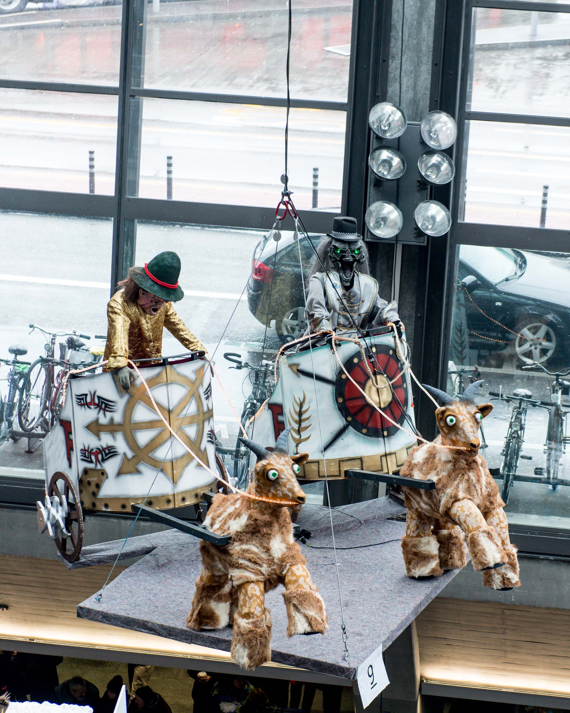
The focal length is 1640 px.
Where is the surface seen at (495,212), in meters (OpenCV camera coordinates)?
(1.57, -1.07, 12.20)

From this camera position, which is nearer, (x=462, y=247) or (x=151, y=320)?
(x=151, y=320)

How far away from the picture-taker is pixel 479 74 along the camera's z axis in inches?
474

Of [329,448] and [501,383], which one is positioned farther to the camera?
[501,383]

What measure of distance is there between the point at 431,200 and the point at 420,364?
1545mm

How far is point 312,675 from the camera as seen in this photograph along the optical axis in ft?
36.1

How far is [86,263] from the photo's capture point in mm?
12695

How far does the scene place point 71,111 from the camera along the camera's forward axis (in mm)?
12547

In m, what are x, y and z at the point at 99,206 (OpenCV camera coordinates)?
(-1.41, -1.14, 12.47)

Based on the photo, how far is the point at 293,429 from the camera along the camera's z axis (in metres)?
8.91

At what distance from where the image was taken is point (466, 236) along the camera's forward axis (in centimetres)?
1216

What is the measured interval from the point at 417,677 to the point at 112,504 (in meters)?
3.52

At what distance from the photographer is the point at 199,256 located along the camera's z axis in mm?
12555

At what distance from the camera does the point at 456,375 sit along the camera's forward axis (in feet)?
40.6

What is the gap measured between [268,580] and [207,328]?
6.50 metres

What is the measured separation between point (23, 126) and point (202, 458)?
5.16 metres

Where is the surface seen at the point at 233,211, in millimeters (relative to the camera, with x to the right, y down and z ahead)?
(-388, -1086, 12320)

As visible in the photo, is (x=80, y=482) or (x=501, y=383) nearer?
(x=80, y=482)

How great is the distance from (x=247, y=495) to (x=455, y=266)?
6.21 metres

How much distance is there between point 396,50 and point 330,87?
660mm

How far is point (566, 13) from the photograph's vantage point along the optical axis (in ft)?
38.7
